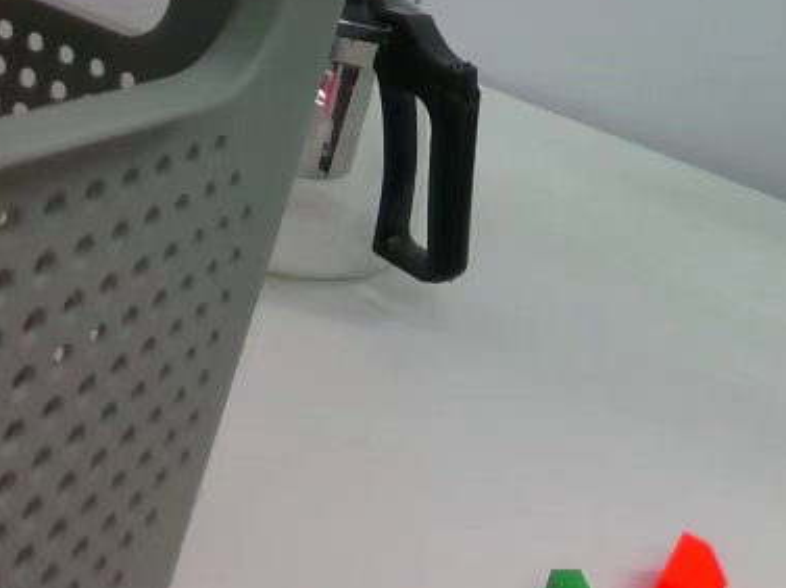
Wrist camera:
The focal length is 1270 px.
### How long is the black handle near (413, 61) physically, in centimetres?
Roughly 10.7 centimetres

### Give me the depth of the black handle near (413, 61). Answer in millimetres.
Roughly 499 millimetres

